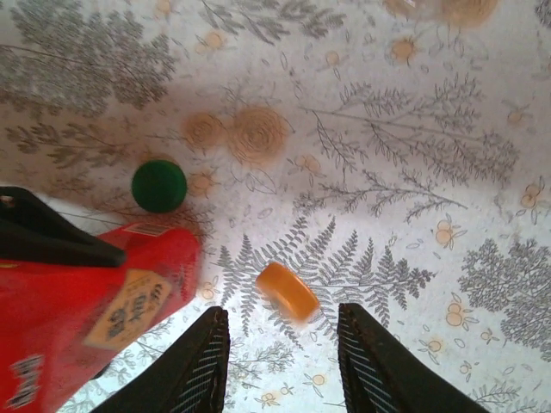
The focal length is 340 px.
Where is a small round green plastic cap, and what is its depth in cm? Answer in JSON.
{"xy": [159, 184], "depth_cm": 25.0}
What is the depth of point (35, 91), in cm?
26.4
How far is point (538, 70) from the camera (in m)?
0.225
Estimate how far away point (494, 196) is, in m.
0.231
